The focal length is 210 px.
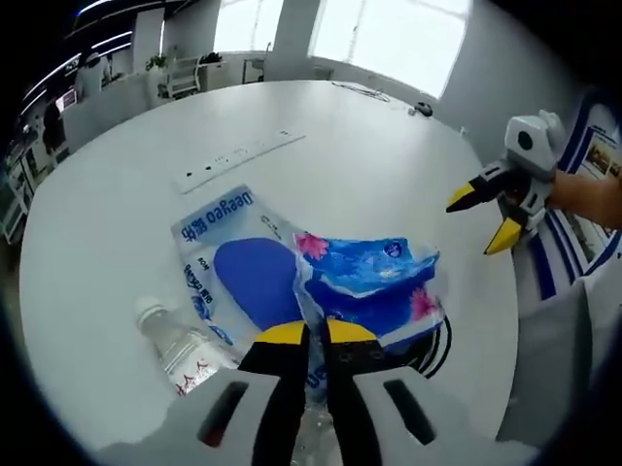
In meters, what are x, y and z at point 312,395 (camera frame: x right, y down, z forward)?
(-0.003, 0.120, 0.114)

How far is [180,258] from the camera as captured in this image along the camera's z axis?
0.180 meters

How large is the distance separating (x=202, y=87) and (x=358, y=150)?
3.146 metres

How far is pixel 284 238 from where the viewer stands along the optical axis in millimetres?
212

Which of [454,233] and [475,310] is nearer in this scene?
[475,310]

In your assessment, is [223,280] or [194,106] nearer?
[223,280]

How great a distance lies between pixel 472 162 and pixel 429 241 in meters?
0.802

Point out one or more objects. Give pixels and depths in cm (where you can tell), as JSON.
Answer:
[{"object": "blue tissue pack", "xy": [374, 282], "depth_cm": 13.8}, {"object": "clear water bottle", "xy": [180, 351]}, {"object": "white power strip", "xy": [238, 160], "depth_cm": 30.9}, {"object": "white-and-blue wipes packet", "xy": [229, 255], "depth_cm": 18.2}, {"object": "large round white table", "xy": [368, 156], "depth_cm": 41.5}]

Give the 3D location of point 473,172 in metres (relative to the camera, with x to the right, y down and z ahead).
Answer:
(0.628, -0.234, 0.616)

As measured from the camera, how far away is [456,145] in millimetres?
848

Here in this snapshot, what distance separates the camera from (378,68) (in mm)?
1724

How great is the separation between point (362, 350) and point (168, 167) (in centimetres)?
36.7

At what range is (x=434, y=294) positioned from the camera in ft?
0.708

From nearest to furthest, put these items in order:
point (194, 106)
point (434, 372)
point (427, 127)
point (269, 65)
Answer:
point (434, 372) → point (194, 106) → point (427, 127) → point (269, 65)

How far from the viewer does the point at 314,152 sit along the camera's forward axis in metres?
0.372

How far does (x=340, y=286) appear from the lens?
128 mm

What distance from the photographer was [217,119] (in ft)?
1.365

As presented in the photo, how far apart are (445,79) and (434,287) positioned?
2.366 meters
